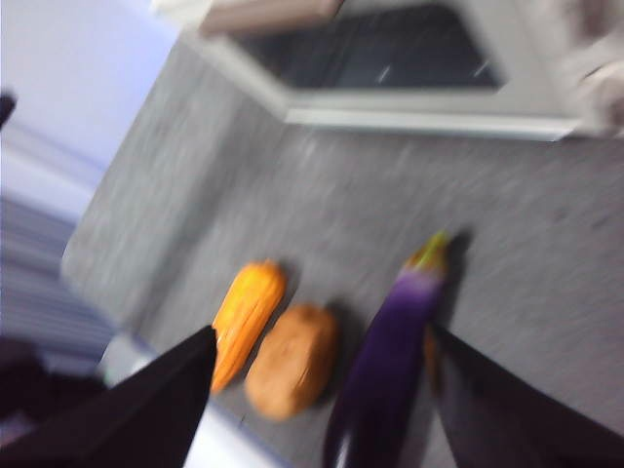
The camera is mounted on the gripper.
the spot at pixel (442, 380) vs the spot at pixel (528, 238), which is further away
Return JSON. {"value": "spot at pixel (528, 238)"}
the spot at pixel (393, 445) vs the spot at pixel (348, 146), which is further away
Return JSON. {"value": "spot at pixel (348, 146)"}
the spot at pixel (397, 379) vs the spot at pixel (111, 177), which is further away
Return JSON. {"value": "spot at pixel (111, 177)"}
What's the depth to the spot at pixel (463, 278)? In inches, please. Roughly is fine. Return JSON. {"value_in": 13}
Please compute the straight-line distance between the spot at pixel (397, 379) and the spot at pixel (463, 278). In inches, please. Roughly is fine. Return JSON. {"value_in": 4}
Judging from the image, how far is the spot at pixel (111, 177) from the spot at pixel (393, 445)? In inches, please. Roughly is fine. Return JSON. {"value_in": 27}
